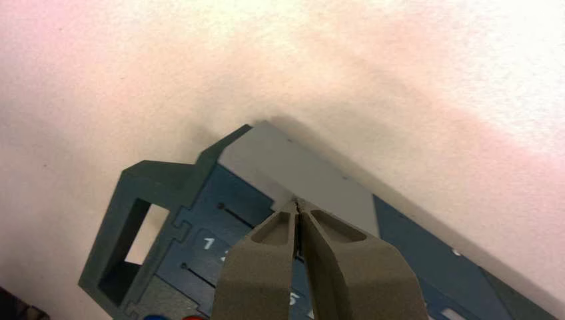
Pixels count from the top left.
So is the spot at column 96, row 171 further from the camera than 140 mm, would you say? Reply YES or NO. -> YES.
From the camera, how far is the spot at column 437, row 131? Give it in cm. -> Approx. 19.3 cm.
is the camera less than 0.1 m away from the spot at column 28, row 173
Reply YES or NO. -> NO.
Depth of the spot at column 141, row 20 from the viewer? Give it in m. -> Approx. 0.217 m.
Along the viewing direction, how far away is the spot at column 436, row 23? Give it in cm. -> Approx. 17.5 cm.
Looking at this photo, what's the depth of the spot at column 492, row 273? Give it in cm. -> Approx. 21.6 cm.
